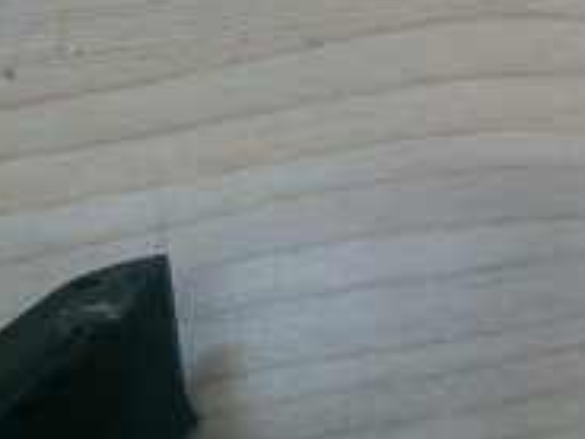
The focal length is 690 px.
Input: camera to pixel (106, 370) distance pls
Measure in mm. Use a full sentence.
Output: The range from the camera to pixel (106, 370) is 76 millimeters.
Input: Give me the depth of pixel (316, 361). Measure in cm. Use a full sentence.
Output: Pixel (316, 361) lies at roughly 10.4 centimeters from the camera.
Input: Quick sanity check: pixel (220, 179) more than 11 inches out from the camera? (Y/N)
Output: N
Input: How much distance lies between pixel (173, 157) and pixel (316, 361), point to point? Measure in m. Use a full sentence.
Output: The 3D distance between pixel (173, 157) and pixel (316, 361) comes to 0.045 meters.
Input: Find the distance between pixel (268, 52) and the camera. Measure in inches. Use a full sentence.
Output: From where the picture was taken, pixel (268, 52) is about 5.2 inches away.
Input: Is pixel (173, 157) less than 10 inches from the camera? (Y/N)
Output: Y
